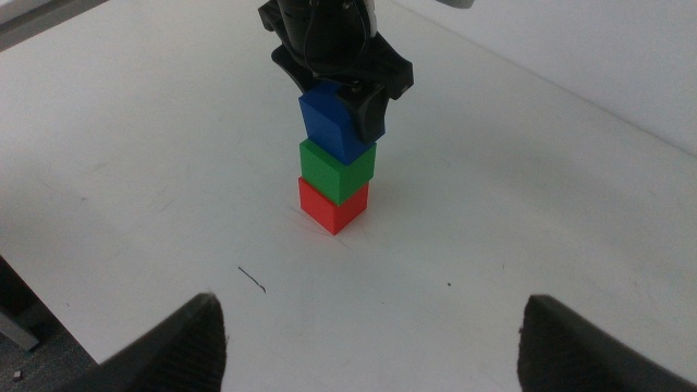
- the green cube at <338, 179> sideways correction: left 0.017 m
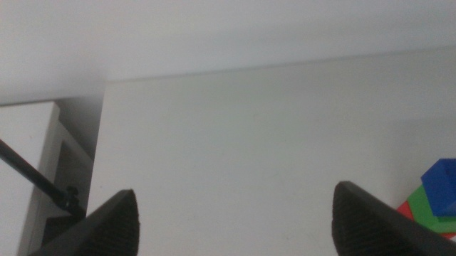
- the blue cube at <439, 177> sideways correction: right 0.240 m
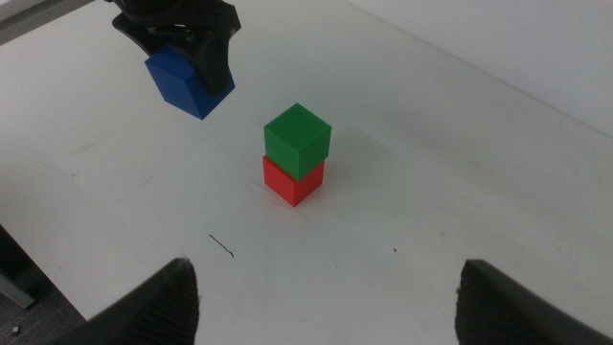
- the blue cube at <179, 84> sideways correction: left 0.110 m
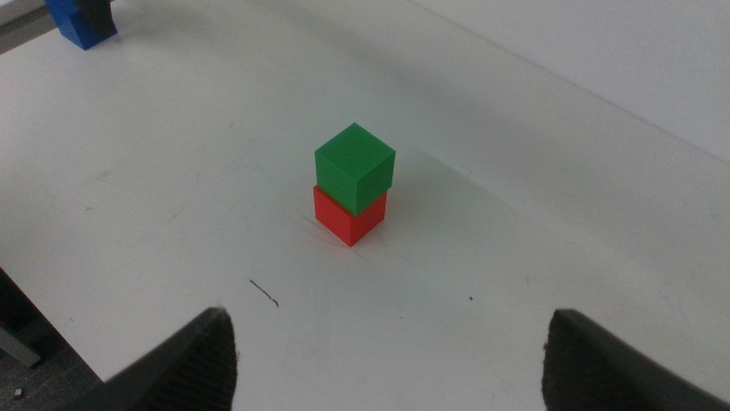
- the small matte bright-red cube at <348, 226> sideways correction: left 0.024 m
